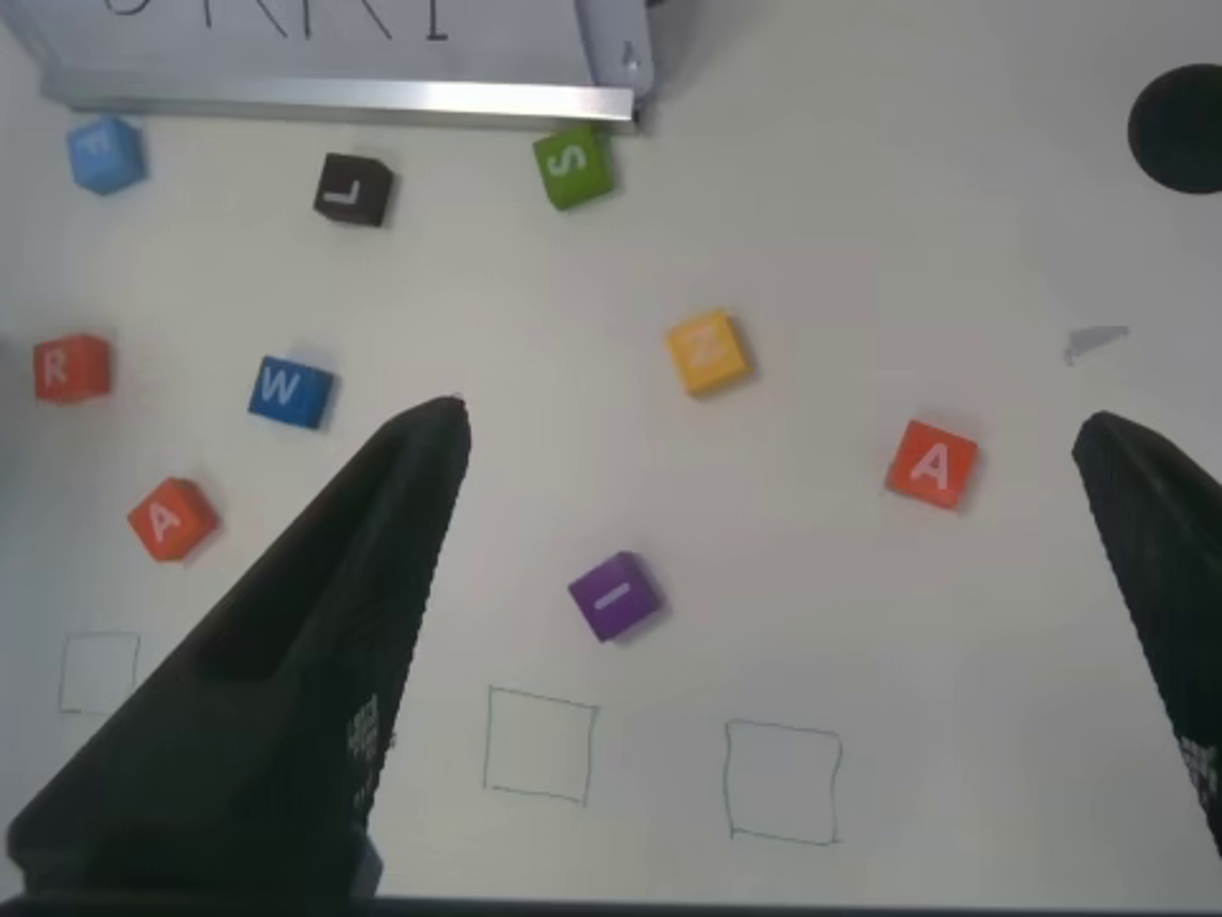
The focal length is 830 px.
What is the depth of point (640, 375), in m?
0.385
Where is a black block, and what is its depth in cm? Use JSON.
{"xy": [352, 187], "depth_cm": 40.0}
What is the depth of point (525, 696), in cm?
37.8
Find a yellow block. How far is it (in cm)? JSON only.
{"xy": [703, 342], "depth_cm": 36.6}
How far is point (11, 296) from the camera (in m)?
0.446
